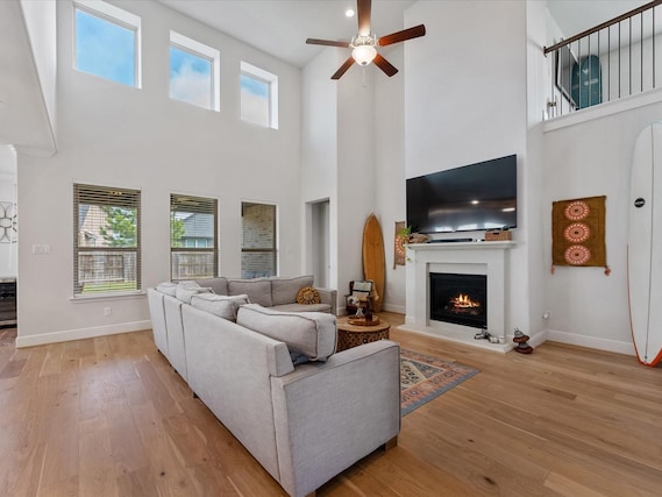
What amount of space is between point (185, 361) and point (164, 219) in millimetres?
3012

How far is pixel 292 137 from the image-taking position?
642 cm

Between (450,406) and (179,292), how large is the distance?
246cm

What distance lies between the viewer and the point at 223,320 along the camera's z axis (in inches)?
74.7

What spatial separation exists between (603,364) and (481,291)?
4.38ft

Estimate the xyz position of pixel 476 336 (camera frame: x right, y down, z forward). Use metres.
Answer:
(1.82, 1.12, 3.96)

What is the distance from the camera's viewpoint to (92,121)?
4.14 m

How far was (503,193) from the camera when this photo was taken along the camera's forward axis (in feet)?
12.7

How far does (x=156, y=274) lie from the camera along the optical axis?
4.68 metres

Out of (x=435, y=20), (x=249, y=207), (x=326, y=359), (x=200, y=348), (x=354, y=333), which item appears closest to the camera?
(x=326, y=359)

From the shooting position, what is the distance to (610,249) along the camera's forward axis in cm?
368

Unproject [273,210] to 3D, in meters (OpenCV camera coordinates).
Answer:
(-1.18, -0.78, 6.20)

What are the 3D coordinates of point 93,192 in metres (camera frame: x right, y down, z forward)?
(-3.39, -0.80, 4.21)

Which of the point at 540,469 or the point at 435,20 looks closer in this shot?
the point at 540,469

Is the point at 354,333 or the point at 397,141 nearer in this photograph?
the point at 354,333

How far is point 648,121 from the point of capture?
3.43m

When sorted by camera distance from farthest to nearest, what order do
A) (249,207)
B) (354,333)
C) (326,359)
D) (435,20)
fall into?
(249,207)
(435,20)
(354,333)
(326,359)

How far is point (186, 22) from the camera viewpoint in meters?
4.99

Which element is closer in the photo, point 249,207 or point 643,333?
point 643,333

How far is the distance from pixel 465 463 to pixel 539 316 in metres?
2.92

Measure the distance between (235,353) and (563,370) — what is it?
320 cm

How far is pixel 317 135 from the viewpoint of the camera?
6.16 meters

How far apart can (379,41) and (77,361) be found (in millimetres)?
4745
